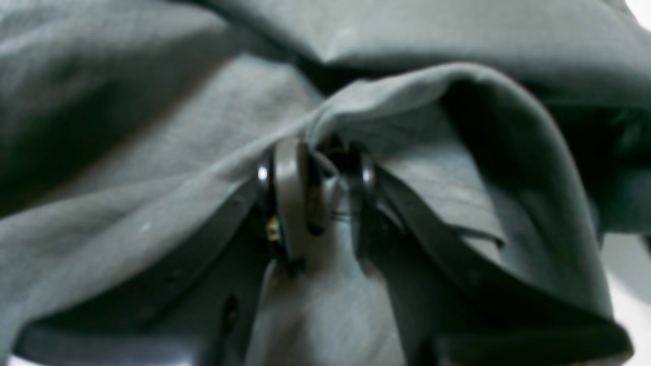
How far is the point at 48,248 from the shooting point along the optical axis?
0.092 m

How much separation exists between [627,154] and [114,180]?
0.620 ft

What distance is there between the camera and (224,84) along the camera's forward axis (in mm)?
113

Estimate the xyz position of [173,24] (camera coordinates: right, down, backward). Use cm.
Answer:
(-6.0, -6.2, -10.8)

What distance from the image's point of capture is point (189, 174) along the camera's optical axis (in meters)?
0.104

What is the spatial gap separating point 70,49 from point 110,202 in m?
0.055

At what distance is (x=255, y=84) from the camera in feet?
0.368

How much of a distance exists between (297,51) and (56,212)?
4.10 inches

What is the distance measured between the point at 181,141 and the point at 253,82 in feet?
0.120

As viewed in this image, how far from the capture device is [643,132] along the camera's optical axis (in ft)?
0.310

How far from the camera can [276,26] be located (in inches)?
4.38

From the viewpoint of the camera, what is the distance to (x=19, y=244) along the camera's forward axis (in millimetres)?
89

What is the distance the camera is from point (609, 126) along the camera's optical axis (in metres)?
0.101

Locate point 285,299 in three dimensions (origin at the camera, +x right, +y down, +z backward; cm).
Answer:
(-1.5, 4.2, -10.1)

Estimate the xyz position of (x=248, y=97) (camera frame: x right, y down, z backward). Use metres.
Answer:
(-0.031, -0.034, -0.110)

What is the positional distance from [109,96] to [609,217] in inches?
7.73

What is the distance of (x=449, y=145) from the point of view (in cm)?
10.7

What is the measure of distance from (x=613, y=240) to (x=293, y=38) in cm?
18.2
